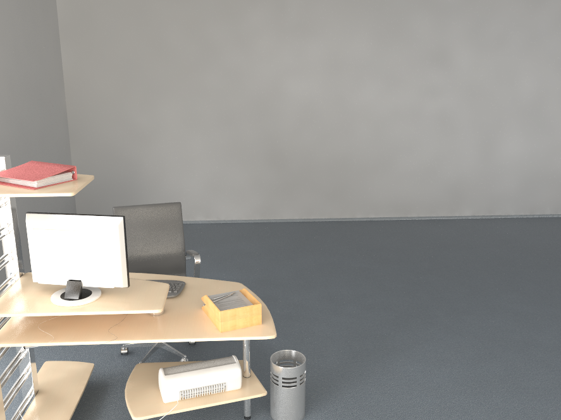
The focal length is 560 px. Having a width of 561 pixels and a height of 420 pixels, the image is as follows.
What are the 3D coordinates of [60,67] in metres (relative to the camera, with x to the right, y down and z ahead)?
(-2.61, -1.69, 6.61)

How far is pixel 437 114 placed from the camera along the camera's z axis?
7.20 metres

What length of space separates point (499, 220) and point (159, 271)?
510 centimetres

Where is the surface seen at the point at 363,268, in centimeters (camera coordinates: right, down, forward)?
(84, 60, 572)

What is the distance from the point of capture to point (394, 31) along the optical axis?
6887mm

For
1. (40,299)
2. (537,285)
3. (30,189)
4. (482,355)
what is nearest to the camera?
(30,189)

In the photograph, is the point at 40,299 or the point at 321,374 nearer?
the point at 40,299

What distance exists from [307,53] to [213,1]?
128 centimetres

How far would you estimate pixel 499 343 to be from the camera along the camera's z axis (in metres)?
4.23

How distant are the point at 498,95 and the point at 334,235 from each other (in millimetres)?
2769

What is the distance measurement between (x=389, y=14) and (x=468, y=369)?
456cm

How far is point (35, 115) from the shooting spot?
574 centimetres

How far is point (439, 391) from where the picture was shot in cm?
360

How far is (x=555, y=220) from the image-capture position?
7.47 meters

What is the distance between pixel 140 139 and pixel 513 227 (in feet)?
15.8

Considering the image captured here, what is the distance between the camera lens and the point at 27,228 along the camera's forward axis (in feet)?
9.16

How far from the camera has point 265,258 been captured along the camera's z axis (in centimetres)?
600

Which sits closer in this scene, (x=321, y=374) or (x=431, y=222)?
(x=321, y=374)

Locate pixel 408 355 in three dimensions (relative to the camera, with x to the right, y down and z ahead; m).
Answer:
(0.92, 1.05, 4.04)

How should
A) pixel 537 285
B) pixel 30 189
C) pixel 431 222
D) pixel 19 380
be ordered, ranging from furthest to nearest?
pixel 431 222 > pixel 537 285 > pixel 19 380 > pixel 30 189

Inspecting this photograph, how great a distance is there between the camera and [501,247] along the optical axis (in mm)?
6404

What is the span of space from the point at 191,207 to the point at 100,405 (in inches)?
159

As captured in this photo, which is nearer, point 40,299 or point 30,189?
point 30,189
